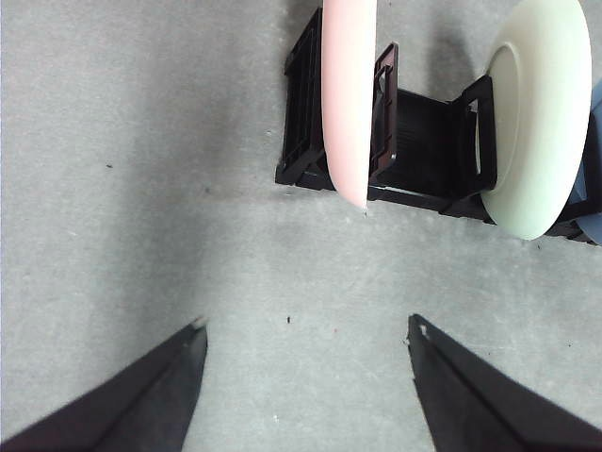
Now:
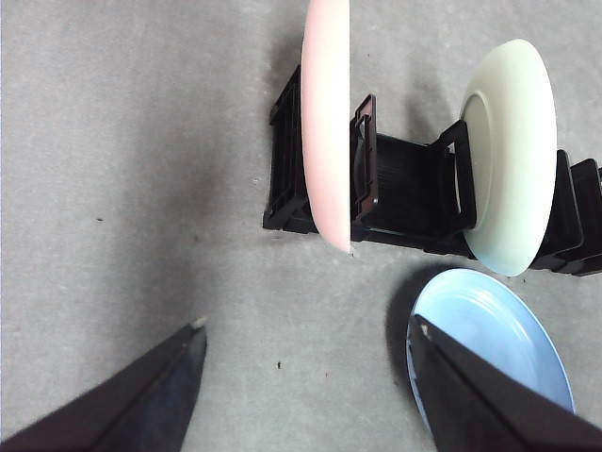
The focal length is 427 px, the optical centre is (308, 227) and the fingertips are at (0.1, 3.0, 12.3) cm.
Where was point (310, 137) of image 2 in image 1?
[329, 86]
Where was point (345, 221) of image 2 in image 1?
[362, 178]
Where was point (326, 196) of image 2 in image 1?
[343, 151]
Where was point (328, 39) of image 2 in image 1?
out of view
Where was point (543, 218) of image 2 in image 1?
[568, 180]
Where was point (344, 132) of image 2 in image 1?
[367, 79]
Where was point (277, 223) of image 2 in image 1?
[290, 177]
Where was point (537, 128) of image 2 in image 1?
[571, 81]
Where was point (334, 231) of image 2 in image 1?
[350, 189]
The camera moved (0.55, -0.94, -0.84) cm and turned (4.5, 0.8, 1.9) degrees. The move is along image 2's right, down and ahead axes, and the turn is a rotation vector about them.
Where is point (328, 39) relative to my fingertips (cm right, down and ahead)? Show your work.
In image 1: out of view, so can't triangulate
Depth by eye ≈ 23.4 cm
Right of the camera = (x - centre x) × depth / focal length = (328 - 308) × 23.4 / 427 = 1.1 cm
Down from the camera = (y - centre y) × depth / focal length = (39 - 227) × 23.4 / 427 = -10.3 cm
Offset = (right, down, depth) - fingertips = (1.1, -10.3, 23.4) - (0.1, 3.0, 12.3) = (1.0, -13.3, 11.1) cm
If I closed now, would that point be between the fingertips? no
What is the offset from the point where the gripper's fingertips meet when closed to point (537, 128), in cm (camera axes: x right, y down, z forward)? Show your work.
In image 1: (571, 81)
Lens distortion: small
With the camera's turn undone = (571, 81) rotated by (-4.5, -0.8, -1.9) degrees = (552, 110)
Disparity in y = 110 - 128 = -18 px
Pixels from centre = 110 - 227 = -117 px
Depth = (focal length × move down - pixels from centre × move ahead) / disparity = (427 × (-0.94) - (-117) × (-0.84)) / (-18) = (-401.38 - 98.28) / (-18) = -499.66 / (-18) = 27.8 cm
Right of the camera ≈ 14.8 cm
Down from the camera ≈ -6.3 cm
Offset = (right, down, depth) - fingertips = (14.8, -6.3, 27.8) - (0.1, 3.0, 12.3) = (14.7, -9.3, 15.5) cm
If I closed now, would that point be between the fingertips? no
